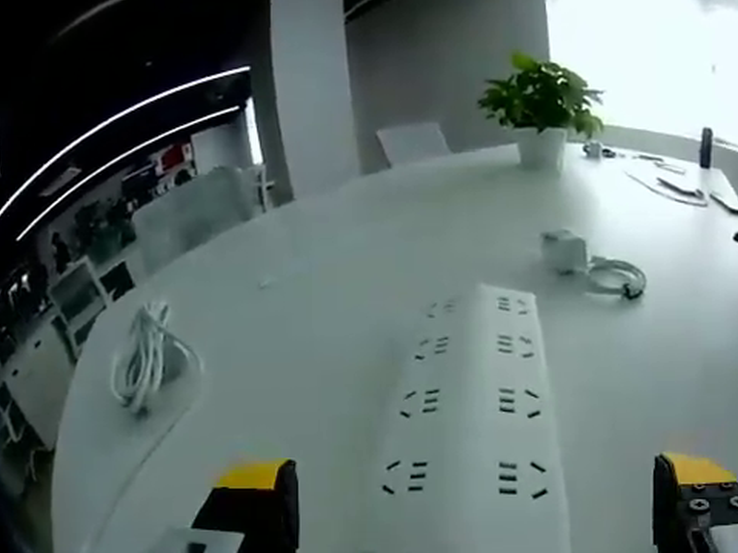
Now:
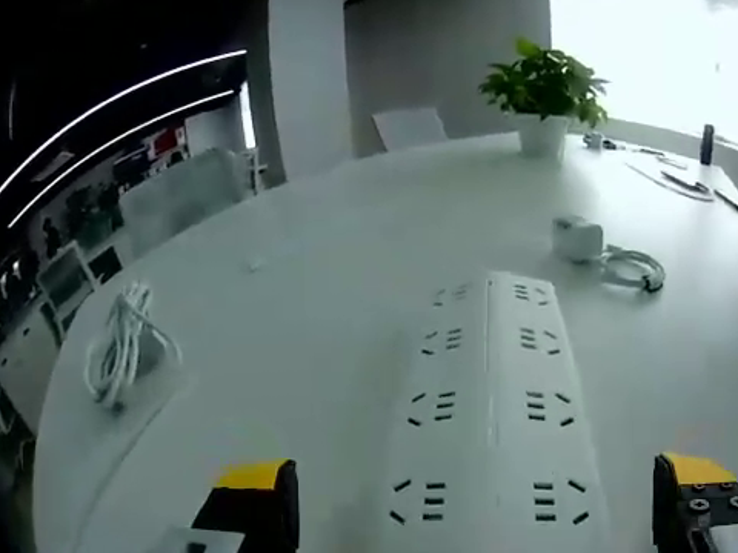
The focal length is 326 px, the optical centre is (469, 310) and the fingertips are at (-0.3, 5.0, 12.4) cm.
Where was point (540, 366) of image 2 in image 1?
[513, 367]
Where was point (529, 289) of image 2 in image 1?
[511, 301]
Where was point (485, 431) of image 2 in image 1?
[462, 420]
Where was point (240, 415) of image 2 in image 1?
[255, 417]
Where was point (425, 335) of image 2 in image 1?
[418, 343]
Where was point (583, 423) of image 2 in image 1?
[550, 416]
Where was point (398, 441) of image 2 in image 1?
[392, 430]
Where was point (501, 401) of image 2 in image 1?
[478, 396]
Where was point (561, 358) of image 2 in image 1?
[534, 360]
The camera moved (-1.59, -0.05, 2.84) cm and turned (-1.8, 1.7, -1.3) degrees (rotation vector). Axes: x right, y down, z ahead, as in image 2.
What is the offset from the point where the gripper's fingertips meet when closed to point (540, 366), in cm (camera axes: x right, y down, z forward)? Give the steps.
Match in image 1: (513, 367)
Lens distortion: small
Corrected for the turn = (513, 367) rotated by (1.8, -1.7, 1.3) degrees = (502, 357)
Parallax in x = 502 - 540 = -38 px
Pixels from centre = 502 - 469 = 33 px
Depth = (focal length * move right - pixels from centre * move ahead) / parallax = (326 * (-1.59) - 33 * 2.84) / (-38) = (-518.34 - 93.72) / (-38) = -612.06 / (-38) = 16.1 cm
Right of the camera = (x - centre x) * depth / focal length = (540 - 469) * 16.1 / 326 = 3.5 cm
Down from the camera = (y - centre y) * depth / focal length = (366 - 310) * 16.1 / 326 = 2.8 cm
From the fingertips = (right, down, depth) - fingertips = (3.5, 2.8, 16.1) - (-0.3, 5.0, 12.4) = (3.8, -2.2, 3.7) cm
If I closed now, would that point be between the fingertips? no
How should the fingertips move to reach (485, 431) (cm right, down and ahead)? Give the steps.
Match in image 1: (462, 420)
Lens distortion: small
Corrected for the turn = (462, 420) rotated by (1.8, -1.7, 1.3) degrees = (450, 409)
Parallax in x = 450 - 485 = -35 px
Pixels from centre = 450 - 469 = -19 px
Depth = (focal length * move right - pixels from centre * move ahead) / parallax = (326 * (-1.59) - (-19) * 2.84) / (-35) = (-518.34 - (-53.96)) / (-35) = -464.38 / (-35) = 13.3 cm
Right of the camera: about 0.7 cm
Down from the camera: about 5.2 cm
From the fingertips = (right, down, depth) - fingertips = (0.7, 5.2, 13.3) - (-0.3, 5.0, 12.4) = (1.0, 0.2, 0.9) cm
If I closed now, would that point be between the fingertips? maybe
